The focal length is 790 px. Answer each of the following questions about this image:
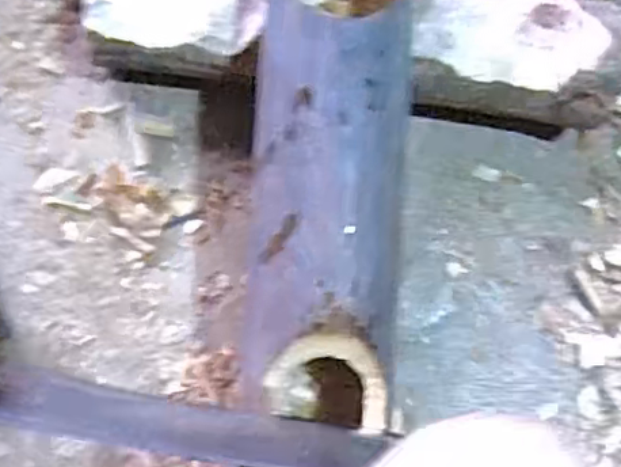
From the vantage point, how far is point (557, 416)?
0.473 meters

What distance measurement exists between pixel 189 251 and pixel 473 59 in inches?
7.77

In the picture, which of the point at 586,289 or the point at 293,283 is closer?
the point at 293,283

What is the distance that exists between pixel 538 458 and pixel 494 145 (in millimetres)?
323

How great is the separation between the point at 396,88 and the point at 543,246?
0.556ft

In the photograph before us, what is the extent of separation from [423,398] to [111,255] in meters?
0.203

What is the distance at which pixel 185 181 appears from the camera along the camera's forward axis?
473 millimetres

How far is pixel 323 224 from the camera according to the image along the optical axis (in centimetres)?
36.8

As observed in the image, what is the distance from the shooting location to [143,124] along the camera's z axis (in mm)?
468

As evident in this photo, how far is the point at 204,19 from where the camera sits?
43.2 centimetres

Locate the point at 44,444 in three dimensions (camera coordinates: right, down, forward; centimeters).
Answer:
(-15.2, 12.0, 45.0)

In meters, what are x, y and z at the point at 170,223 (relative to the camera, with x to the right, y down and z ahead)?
(-0.084, -0.006, 0.469)

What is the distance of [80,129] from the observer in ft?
1.548

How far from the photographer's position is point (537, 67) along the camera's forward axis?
446 millimetres

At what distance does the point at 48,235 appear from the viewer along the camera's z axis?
1.514 ft

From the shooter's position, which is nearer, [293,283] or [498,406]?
[293,283]

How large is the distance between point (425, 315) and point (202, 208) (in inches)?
5.87

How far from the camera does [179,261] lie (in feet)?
1.529

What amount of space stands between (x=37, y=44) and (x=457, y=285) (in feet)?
0.966

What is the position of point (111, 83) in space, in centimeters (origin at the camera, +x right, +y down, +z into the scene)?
(-12.0, -9.1, 47.4)

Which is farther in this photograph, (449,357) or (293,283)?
(449,357)
